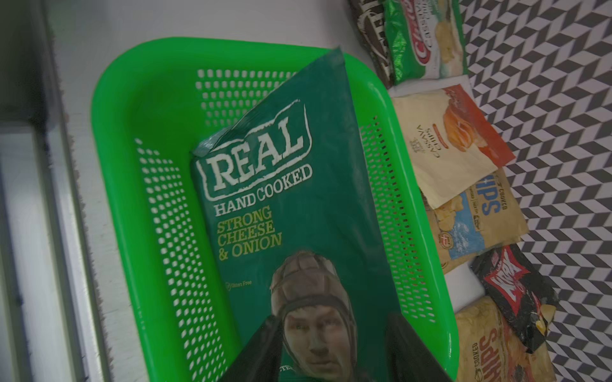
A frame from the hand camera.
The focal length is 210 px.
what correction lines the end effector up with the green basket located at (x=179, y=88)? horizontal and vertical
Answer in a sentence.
Relative to where the gripper currently aims, the green basket located at (x=179, y=88) lies 124 mm left and 86 mm up.
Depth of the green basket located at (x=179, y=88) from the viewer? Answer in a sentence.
Judging by eye, the green basket located at (x=179, y=88) is 184 mm from the camera.
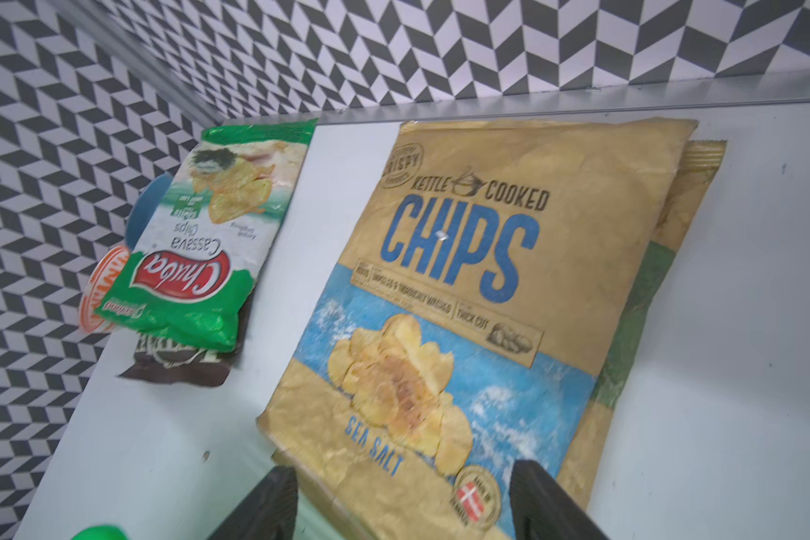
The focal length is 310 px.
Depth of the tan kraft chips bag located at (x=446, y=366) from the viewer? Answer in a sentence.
Judging by eye, the tan kraft chips bag located at (x=446, y=366) is 203 mm from the camera.
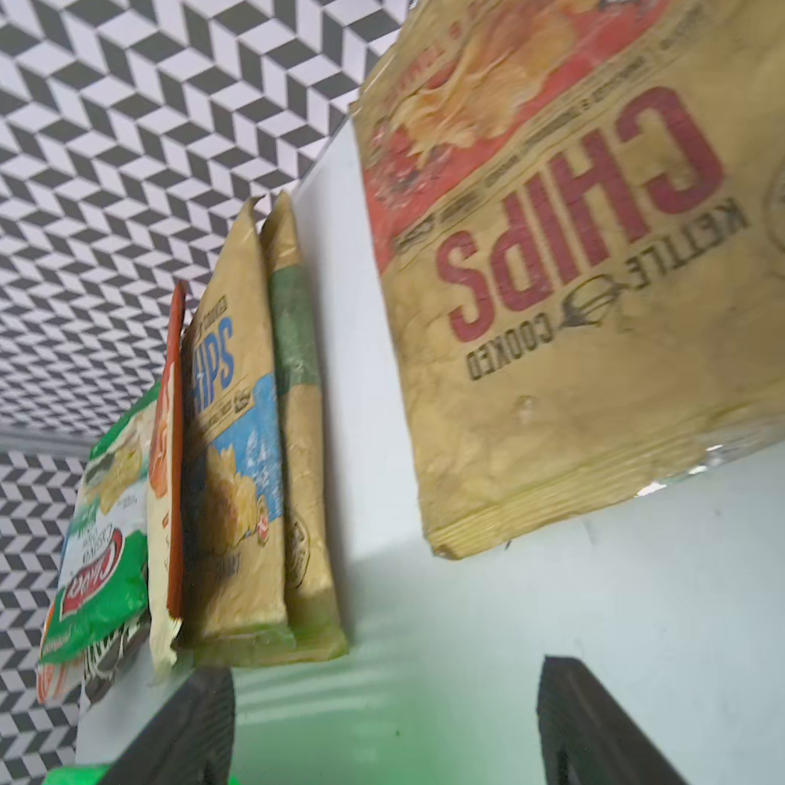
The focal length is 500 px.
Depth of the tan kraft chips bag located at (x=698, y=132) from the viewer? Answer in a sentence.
Judging by eye, the tan kraft chips bag located at (x=698, y=132) is 165 mm from the camera.
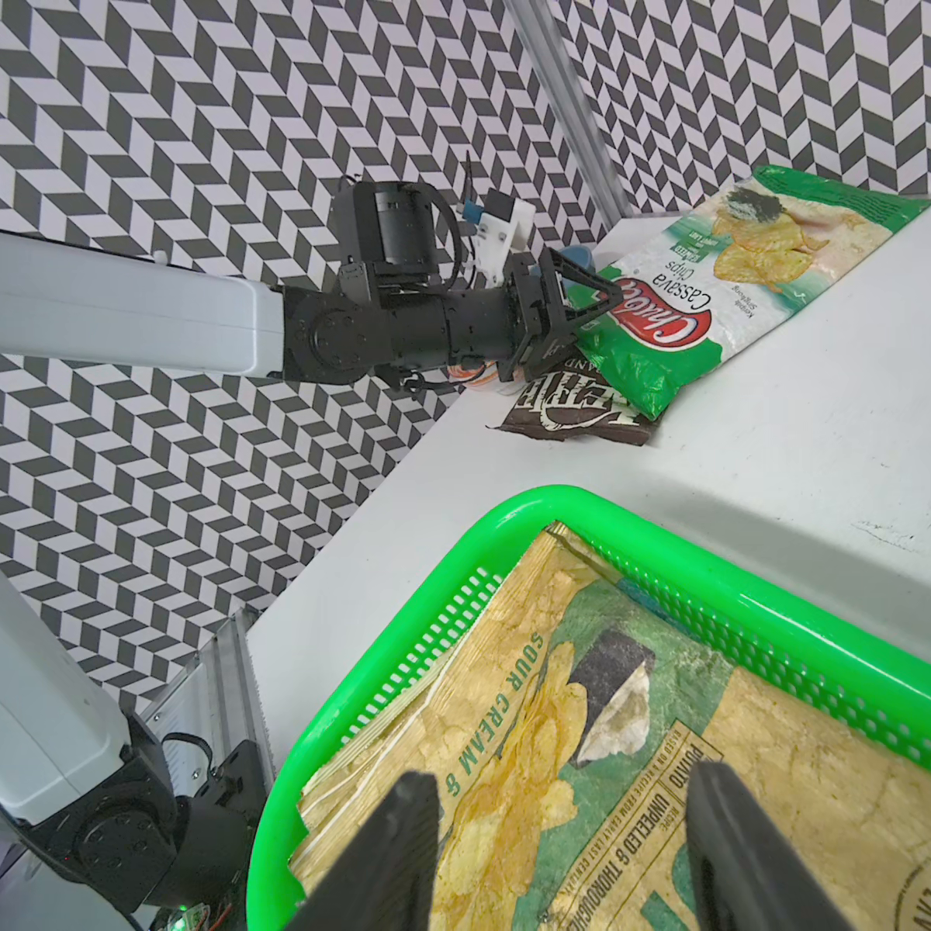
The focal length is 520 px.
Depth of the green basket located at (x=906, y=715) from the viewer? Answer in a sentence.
Judging by eye, the green basket located at (x=906, y=715) is 174 mm from the camera.
